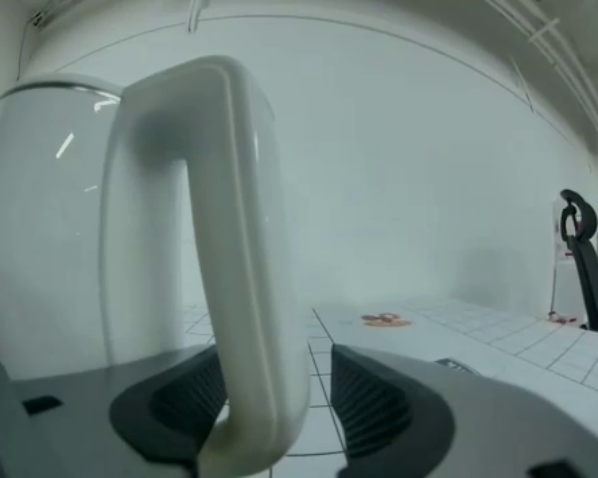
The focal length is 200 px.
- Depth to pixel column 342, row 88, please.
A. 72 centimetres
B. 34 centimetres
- A. 72 centimetres
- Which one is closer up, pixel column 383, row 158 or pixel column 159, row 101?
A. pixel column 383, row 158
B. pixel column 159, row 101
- B. pixel column 159, row 101
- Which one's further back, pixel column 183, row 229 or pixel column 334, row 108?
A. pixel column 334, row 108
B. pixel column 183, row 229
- A. pixel column 334, row 108
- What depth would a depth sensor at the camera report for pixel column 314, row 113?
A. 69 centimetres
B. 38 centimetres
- A. 69 centimetres
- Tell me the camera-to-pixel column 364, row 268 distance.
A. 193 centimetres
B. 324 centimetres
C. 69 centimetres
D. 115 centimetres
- C. 69 centimetres
